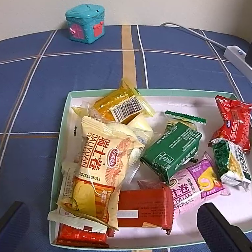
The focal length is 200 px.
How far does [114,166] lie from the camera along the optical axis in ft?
0.598

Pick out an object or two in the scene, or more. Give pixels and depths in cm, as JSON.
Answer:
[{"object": "green packet", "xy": [172, 150], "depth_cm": 22.5}, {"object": "red wafer packet", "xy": [146, 208], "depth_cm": 18.9}, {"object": "yellow roll-cake packet", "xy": [100, 172], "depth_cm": 17.8}, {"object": "pink packet", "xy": [195, 186], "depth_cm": 21.3}, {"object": "red pouch", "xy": [234, 123], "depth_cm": 26.4}]

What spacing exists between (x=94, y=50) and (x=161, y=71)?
16.4cm

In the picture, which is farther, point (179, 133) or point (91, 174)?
point (179, 133)

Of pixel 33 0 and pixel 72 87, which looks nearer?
pixel 72 87

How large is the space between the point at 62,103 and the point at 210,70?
0.318m

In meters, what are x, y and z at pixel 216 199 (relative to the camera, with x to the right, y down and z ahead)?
(0.122, 0.095, 0.237)

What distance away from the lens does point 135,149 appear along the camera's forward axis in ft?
0.664

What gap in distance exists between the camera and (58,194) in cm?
21.7

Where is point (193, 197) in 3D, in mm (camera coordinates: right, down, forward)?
(77, 79, 208)

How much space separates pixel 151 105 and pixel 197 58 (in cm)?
20.4

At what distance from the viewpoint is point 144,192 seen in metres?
0.197

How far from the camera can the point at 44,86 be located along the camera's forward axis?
1.190 feet

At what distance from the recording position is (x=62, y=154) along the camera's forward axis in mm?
256

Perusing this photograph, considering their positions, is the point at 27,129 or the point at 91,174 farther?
the point at 27,129

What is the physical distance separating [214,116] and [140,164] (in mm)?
166

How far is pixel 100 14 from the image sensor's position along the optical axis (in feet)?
1.403

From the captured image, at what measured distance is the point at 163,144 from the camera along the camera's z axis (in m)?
0.235
